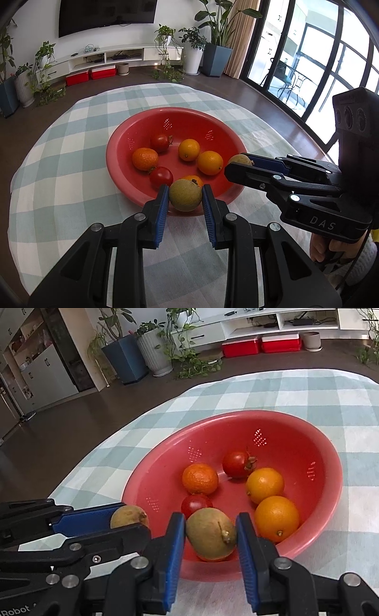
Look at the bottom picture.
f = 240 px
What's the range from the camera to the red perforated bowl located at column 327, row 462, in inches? approximately 6.4 inches
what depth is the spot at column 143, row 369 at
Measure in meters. approximately 2.494 meters
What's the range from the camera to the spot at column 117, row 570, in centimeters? approximately 7.4 centimeters
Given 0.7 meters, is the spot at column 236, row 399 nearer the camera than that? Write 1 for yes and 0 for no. 1
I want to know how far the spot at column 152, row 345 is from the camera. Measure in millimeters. approximately 2119 millimeters
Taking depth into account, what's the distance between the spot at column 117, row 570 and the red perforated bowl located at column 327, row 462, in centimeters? approximately 16.4 centimeters
